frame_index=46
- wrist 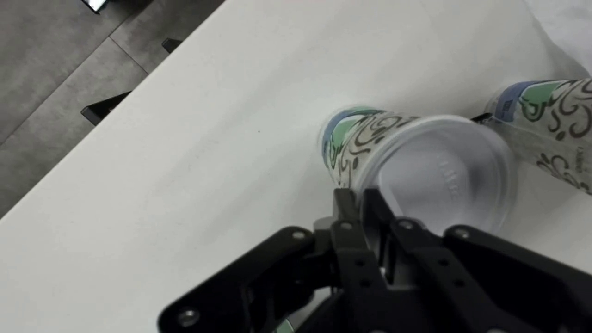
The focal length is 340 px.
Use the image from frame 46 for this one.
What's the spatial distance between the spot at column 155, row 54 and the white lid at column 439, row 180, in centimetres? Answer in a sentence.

Measured point to point, the spot at column 155, row 54 and the white lid at column 439, row 180 are 106.6 cm apart.

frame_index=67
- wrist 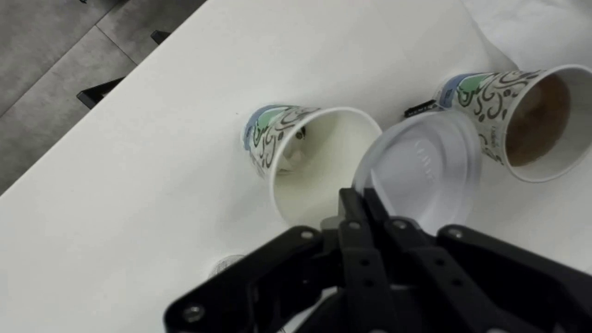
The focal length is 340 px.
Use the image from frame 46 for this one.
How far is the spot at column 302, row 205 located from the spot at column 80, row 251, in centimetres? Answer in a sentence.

In the real scene, the spot at column 302, row 205 and the spot at column 80, row 251 are separated by 18.6 cm, point to point.

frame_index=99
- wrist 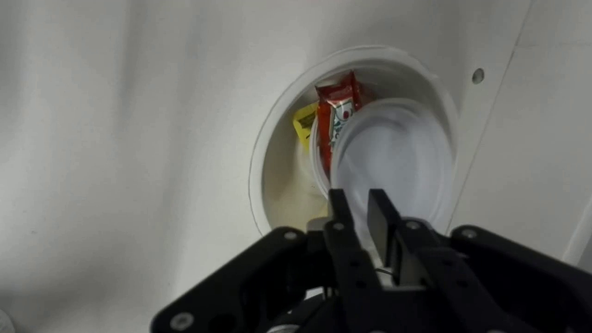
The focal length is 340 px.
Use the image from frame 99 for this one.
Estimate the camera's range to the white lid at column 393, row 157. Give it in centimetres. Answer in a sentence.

The white lid at column 393, row 157 appears at a camera distance of 22.4 cm.

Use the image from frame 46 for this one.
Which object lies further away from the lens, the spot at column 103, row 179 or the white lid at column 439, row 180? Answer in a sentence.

From the camera's viewpoint, the farther of the spot at column 103, row 179 and the white lid at column 439, row 180 is the spot at column 103, row 179.

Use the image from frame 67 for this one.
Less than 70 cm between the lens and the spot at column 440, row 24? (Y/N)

Y

